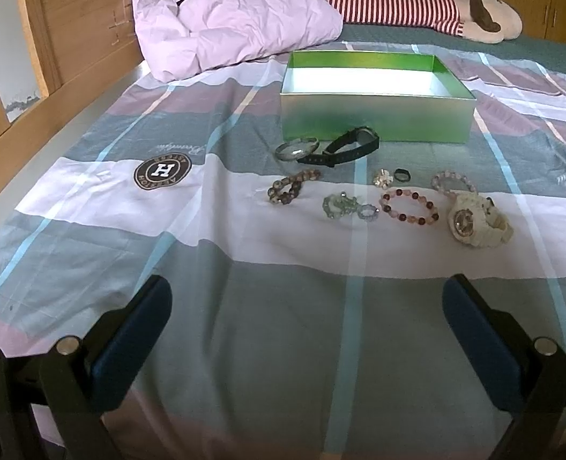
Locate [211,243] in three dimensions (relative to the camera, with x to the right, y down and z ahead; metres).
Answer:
(-0.068, 0.013, 0.313)

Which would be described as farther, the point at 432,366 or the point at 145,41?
the point at 145,41

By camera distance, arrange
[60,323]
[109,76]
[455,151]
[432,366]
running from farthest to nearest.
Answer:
[109,76]
[455,151]
[60,323]
[432,366]

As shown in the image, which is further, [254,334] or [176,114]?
[176,114]

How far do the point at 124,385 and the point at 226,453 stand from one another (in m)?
0.158

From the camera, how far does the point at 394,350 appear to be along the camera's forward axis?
0.235 metres

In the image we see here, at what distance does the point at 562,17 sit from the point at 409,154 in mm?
1596

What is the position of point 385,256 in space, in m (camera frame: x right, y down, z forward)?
(0.095, 0.026, 0.299)

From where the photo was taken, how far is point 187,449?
188mm

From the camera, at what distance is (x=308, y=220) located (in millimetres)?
340

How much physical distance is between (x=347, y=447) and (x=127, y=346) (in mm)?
179

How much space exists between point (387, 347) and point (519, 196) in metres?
0.267

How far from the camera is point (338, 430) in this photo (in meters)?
0.196

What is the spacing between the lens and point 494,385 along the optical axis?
6.6 centimetres

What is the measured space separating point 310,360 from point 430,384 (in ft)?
0.305

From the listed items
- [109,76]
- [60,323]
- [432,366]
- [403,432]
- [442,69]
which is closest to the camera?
[403,432]

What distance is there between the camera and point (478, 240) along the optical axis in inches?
11.21

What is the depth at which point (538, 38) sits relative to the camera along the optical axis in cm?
100.5

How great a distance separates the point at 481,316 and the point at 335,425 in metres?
0.167

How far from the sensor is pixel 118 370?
75mm

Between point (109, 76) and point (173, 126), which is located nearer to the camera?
point (173, 126)

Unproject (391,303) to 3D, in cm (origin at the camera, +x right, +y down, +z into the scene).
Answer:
(8.9, 6.4, 26.4)

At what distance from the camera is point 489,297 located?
25.2cm
